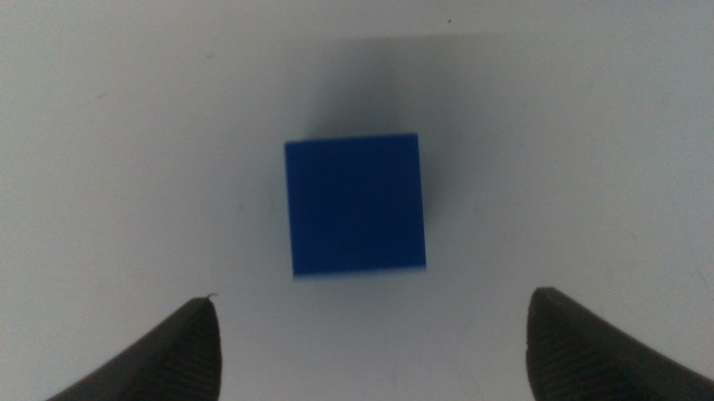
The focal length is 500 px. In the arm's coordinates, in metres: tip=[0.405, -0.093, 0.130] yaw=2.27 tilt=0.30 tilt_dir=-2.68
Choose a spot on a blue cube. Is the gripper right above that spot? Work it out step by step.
Blue cube: at (353, 174)
Going straight down, the gripper lands at: (354, 269)
Gap right in the image ≈ 0.000 m
Gap up in the image ≈ 0.036 m
Image right, in the arm's axes = (cos(yaw), sin(yaw)) = (cos(2.27), sin(2.27)) = (-0.644, 0.765)
Image up, in the arm's axes = (-sin(yaw), cos(yaw)) = (-0.765, -0.644)
Move = gap right × image right + gap up × image up = 0.000 × (-0.644, 0.765) + 0.036 × (-0.765, -0.644) = (-0.028, -0.023) m
New position = tip + move = (0.405, -0.093) + (-0.028, -0.023) = (0.377, -0.116) m
Length of the move = √((-0.028)² + (-0.023)²) = 0.036 m
Lined up (within 0.02 m)? 0.036 ≥ 0.02, so no
